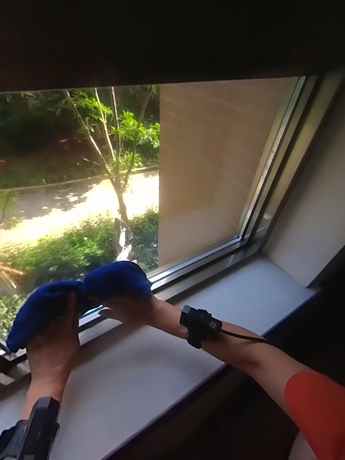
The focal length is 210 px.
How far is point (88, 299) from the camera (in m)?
0.364
